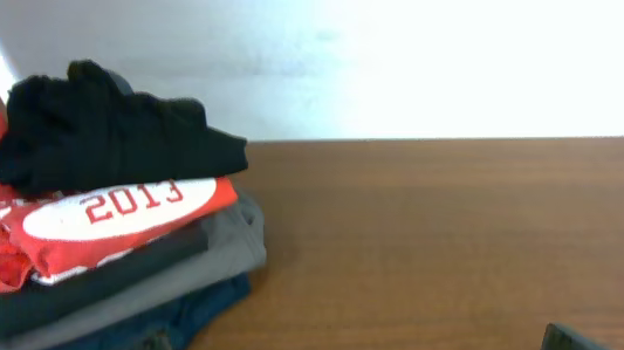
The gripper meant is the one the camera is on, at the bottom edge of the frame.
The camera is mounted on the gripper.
Is the dark fabric at (x=94, y=138) rightward of where the gripper currently is? Reply YES or NO.
Answer: NO
Tell me whether the jaws would still fall short of the dark fabric at (x=94, y=138) once pushed 43 centimetres along their axis. Reply YES or NO.
Answer: NO
